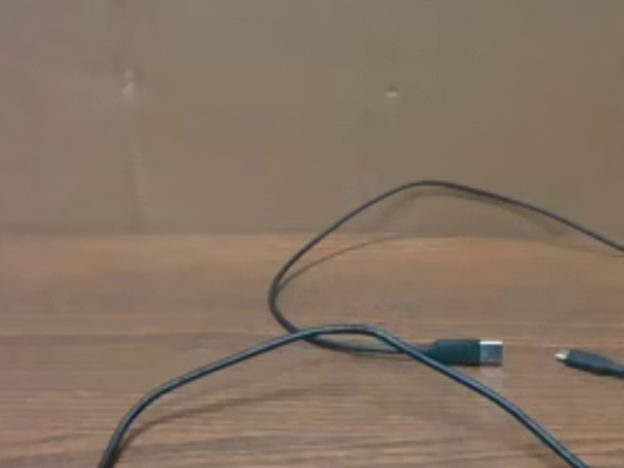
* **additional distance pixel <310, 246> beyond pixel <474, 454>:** 22.8 centimeters.
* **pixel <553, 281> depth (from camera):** 54.9 centimeters.
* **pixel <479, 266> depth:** 57.4 centimeters.
